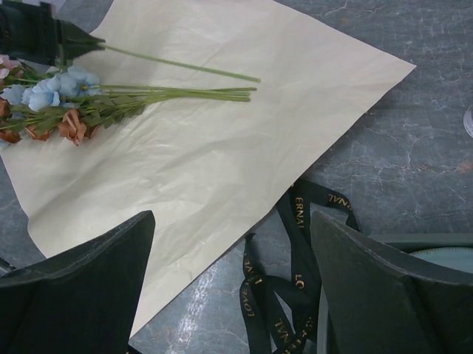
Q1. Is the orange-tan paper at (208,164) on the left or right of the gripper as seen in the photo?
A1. left

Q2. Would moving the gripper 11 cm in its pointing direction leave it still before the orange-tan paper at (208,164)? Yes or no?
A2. yes

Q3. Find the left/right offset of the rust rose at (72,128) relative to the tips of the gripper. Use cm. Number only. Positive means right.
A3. -25.5

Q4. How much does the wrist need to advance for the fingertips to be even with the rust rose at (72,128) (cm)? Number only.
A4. 27.7

